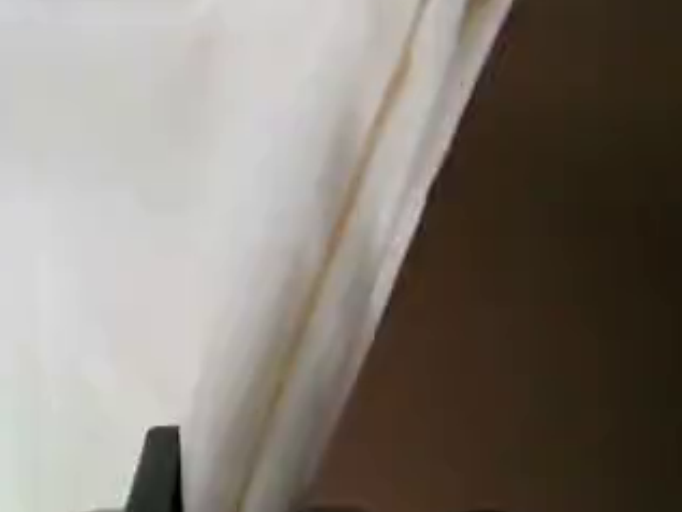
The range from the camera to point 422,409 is 9.2 in.
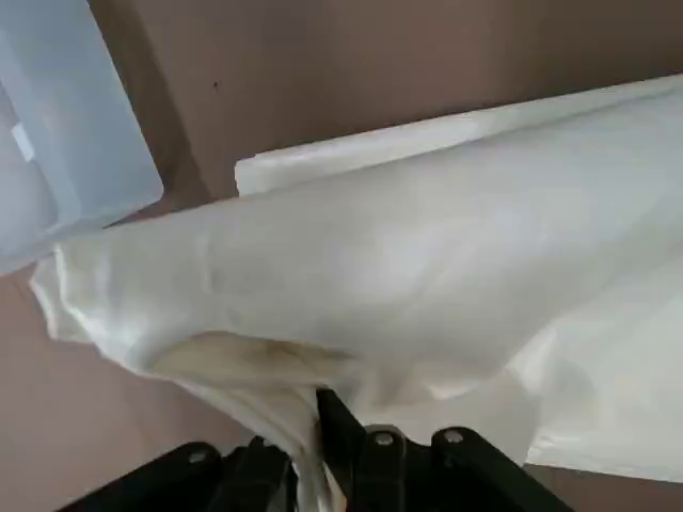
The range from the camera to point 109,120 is 12.9 in.
